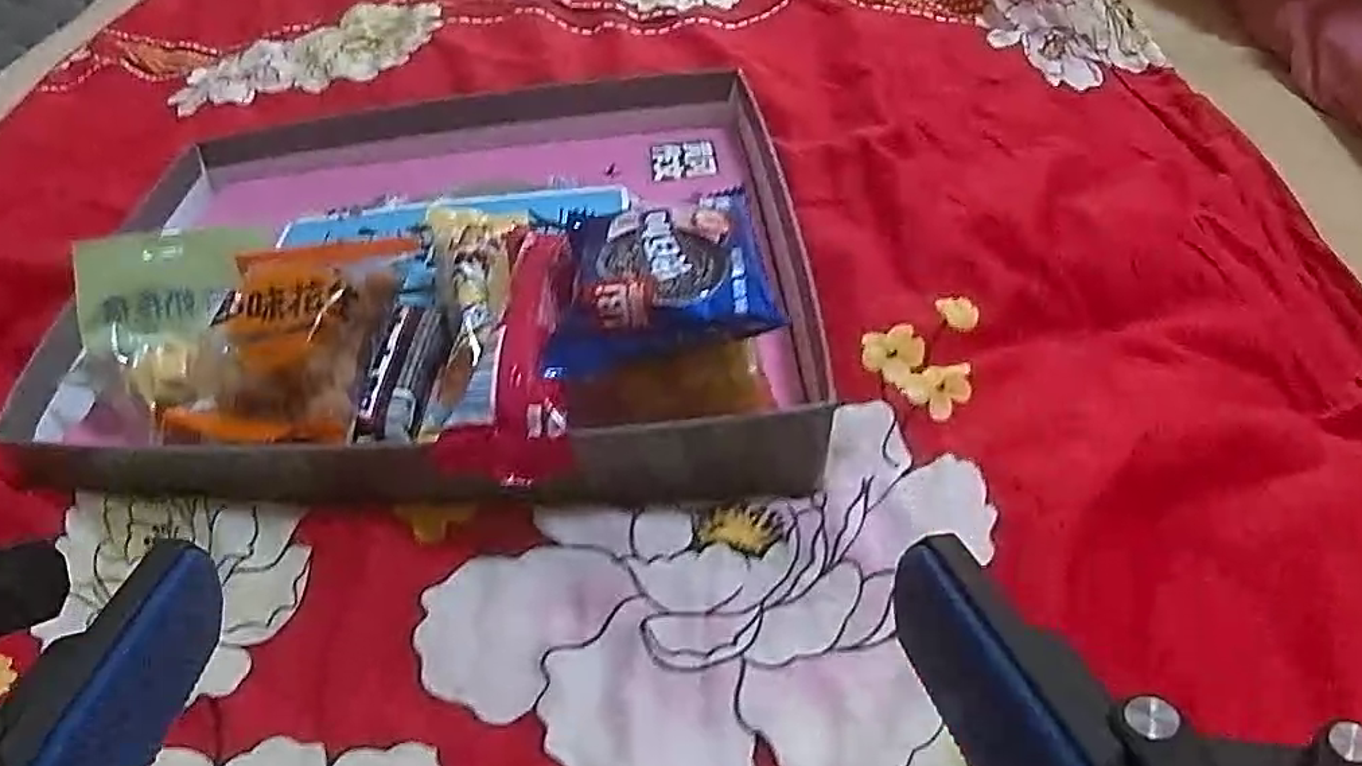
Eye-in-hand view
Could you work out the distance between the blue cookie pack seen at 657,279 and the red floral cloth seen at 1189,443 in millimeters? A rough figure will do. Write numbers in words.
One hundred eighty-five millimetres

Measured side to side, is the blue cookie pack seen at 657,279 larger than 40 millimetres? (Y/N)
Y

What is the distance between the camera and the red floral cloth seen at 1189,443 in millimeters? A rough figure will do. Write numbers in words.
Two hundred nine millimetres

